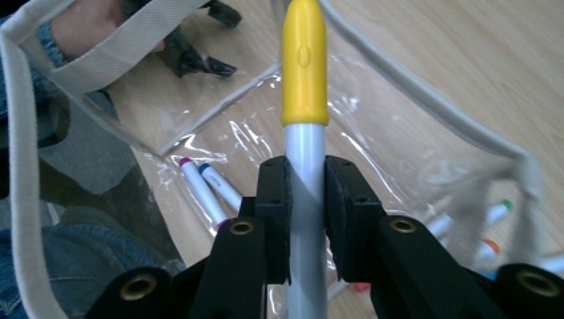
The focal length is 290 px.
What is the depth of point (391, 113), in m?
0.338
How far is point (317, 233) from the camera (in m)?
0.101
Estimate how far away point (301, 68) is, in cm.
11.1
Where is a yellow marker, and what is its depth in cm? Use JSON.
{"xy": [303, 37], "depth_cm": 11.1}
